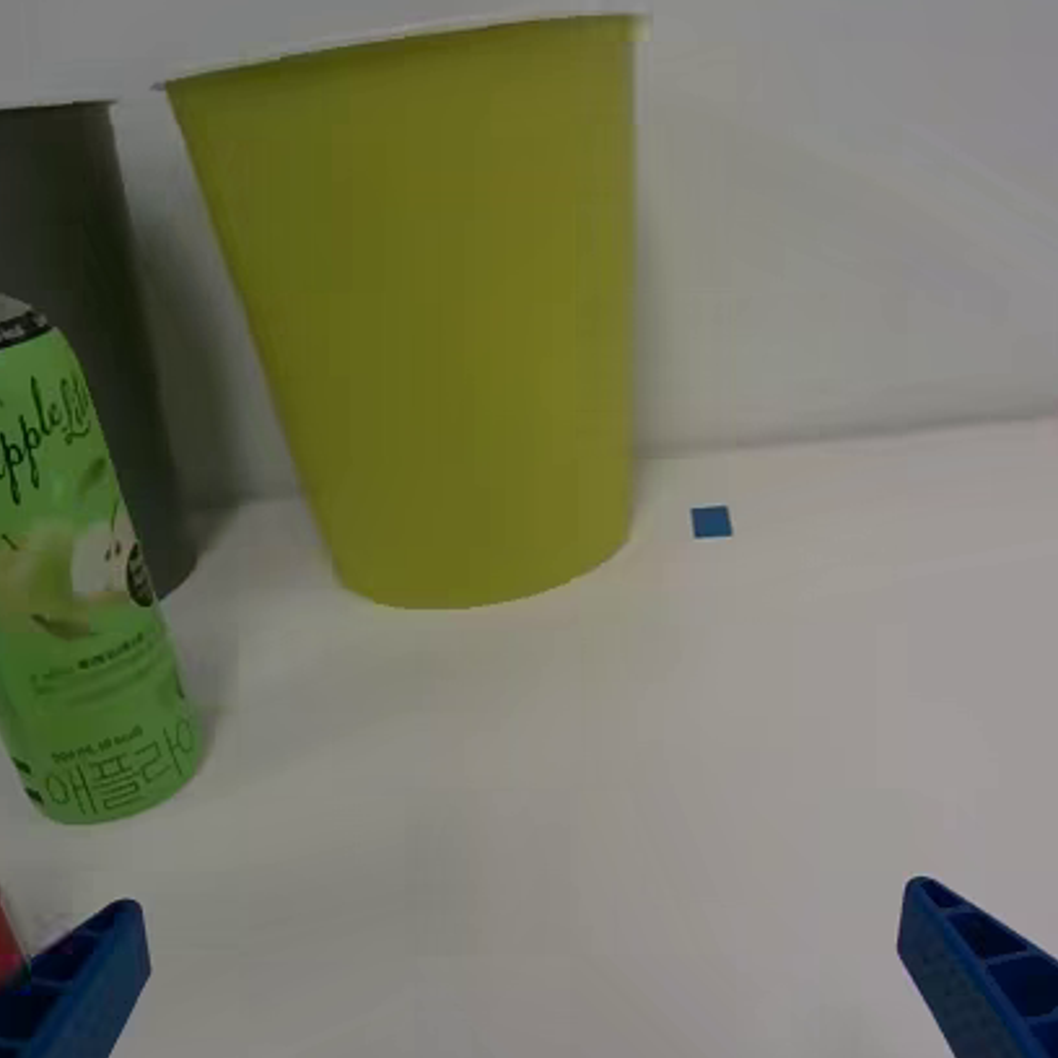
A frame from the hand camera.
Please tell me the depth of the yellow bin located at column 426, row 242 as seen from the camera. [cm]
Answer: 38.1 centimetres.
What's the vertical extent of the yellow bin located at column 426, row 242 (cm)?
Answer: 22.2 centimetres.
